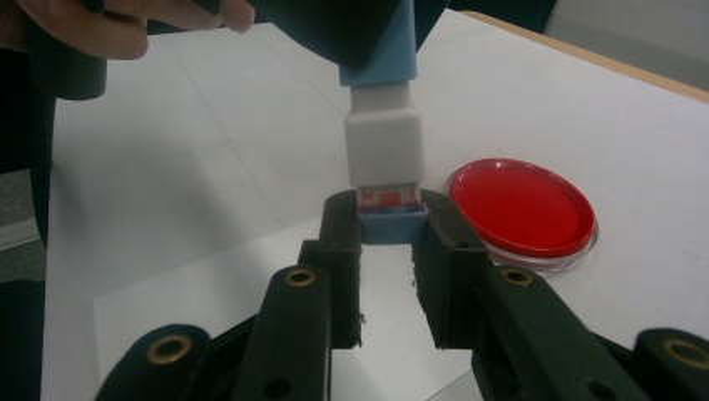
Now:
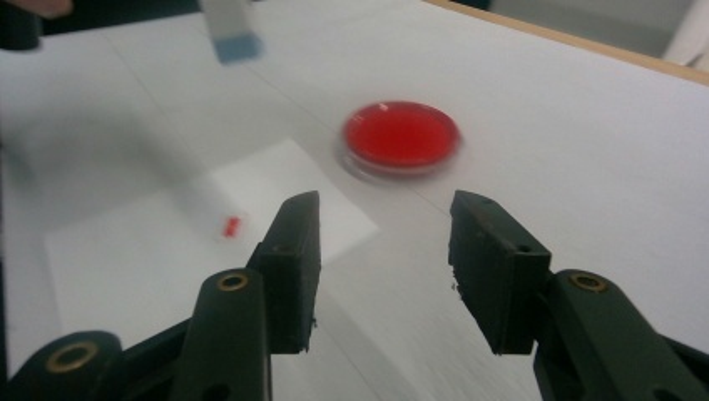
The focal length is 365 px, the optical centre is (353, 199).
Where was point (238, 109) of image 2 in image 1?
[314, 145]
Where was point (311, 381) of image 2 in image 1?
out of view
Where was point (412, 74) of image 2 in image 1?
[508, 119]
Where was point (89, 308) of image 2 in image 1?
out of view
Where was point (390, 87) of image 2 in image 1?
[485, 134]
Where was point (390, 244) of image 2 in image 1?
hidden
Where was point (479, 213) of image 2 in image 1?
on the gripper
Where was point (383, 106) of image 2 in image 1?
[492, 164]
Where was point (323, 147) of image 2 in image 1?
hidden
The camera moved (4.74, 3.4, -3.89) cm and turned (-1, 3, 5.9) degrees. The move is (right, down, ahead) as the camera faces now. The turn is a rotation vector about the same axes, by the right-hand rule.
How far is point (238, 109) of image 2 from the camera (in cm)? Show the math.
Match in image 1: (314, 145)
Lens distortion: small
With the camera's turn undone = (314, 145) rotated by (1, -3, -5.9) degrees = (289, 143)
Shift in x = 289 − 238 = 51 px
Pixels from centre = 289 − 353 = -64 px
Depth = (focal length × move right − pixels from centre × move ahead) ÷ shift = (365 × 4.74 − (-64) × (-3.89)) ÷ 51 = (1730.1 − 248.96) ÷ 51 = 1481.14 ÷ 51 = 29.0 cm
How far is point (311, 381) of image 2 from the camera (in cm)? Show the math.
Match in image 1: out of view, so can't triangulate
Estimated depth ≈ 13.8 cm
